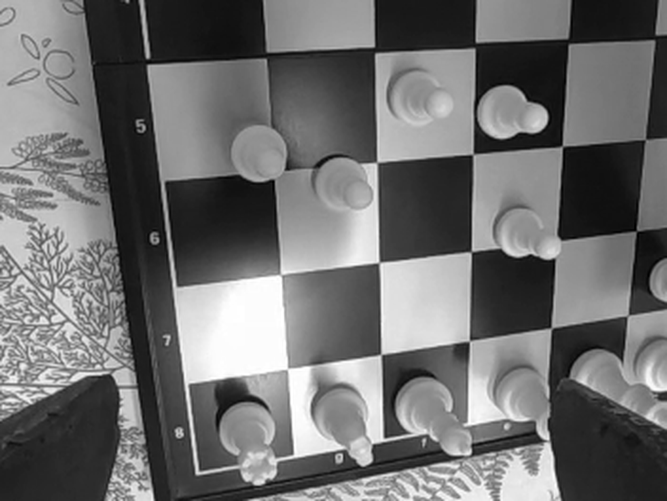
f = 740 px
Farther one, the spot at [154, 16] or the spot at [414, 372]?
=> The spot at [414, 372]
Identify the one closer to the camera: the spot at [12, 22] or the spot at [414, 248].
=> The spot at [12, 22]
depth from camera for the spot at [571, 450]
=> 0.13 meters
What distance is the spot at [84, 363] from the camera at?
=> 0.23 meters
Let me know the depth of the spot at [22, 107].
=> 0.21 meters
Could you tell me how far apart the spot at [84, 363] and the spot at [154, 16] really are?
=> 0.11 meters
